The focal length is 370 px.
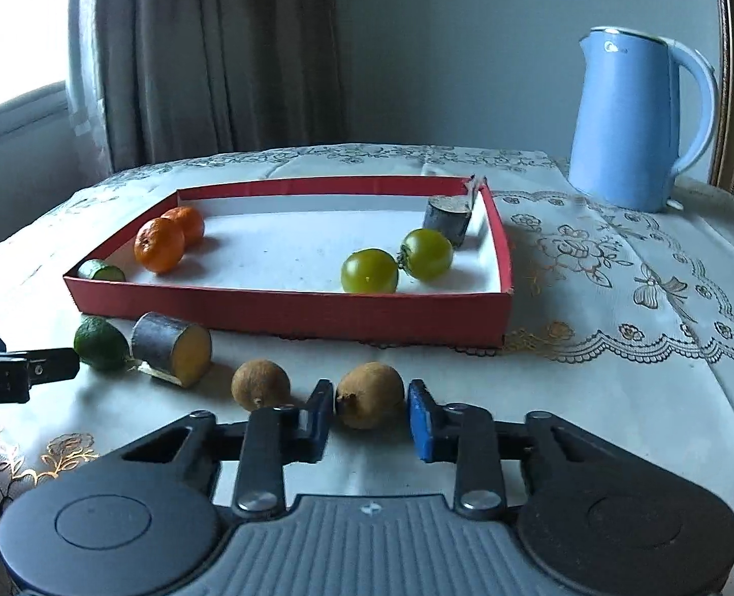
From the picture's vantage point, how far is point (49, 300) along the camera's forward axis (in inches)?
10.10

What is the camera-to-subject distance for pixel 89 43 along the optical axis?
0.542m

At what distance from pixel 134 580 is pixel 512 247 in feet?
1.001

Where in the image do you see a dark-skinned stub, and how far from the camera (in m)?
[447, 220], 0.264 m

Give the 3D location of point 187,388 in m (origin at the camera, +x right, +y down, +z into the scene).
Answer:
(-0.092, 0.047, 0.177)

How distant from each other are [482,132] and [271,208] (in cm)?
94.7

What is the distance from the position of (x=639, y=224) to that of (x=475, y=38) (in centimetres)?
91.6

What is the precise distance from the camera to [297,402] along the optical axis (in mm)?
170

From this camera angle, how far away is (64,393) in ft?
0.551

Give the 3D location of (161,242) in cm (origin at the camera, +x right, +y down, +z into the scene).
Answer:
(-15.5, -4.2, 25.6)

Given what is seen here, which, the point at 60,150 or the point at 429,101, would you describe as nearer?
the point at 60,150

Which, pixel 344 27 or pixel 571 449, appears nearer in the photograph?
pixel 571 449

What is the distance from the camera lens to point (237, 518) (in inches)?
2.10

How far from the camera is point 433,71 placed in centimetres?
103.3

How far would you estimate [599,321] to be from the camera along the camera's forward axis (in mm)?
206

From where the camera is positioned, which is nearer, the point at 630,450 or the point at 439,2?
the point at 630,450

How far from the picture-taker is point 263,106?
100.0 centimetres

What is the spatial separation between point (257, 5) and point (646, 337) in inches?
48.00
